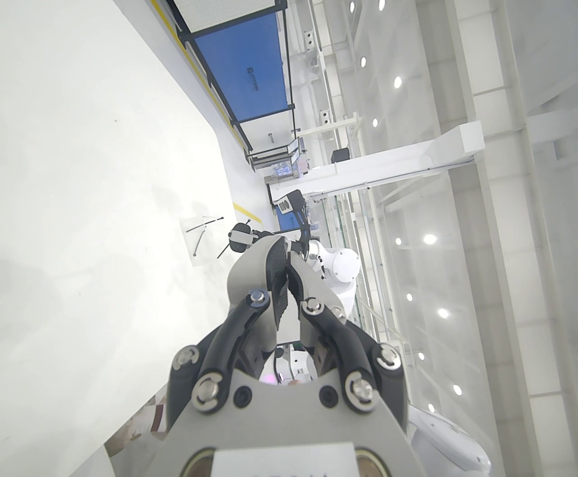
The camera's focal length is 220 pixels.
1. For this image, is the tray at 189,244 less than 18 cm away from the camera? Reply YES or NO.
NO
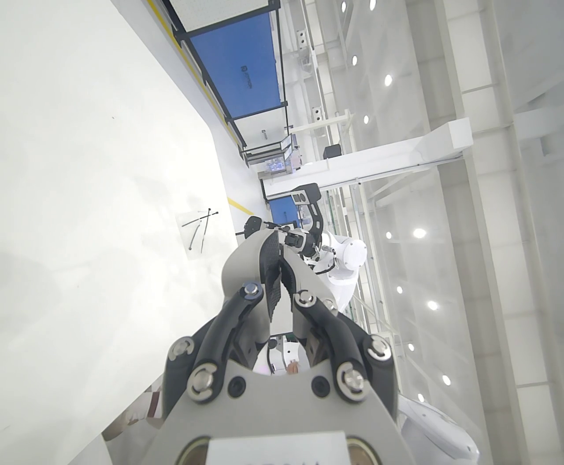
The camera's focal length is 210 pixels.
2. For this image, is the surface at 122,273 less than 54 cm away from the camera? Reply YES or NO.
YES
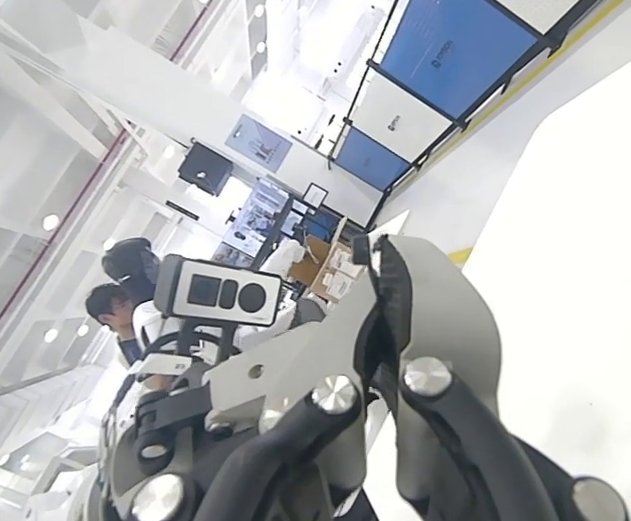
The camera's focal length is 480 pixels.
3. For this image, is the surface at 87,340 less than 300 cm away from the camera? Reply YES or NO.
NO
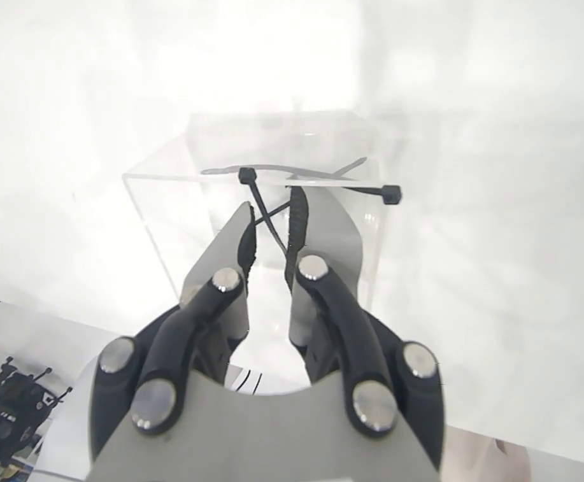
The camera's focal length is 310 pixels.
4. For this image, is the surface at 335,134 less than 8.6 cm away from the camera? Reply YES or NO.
NO
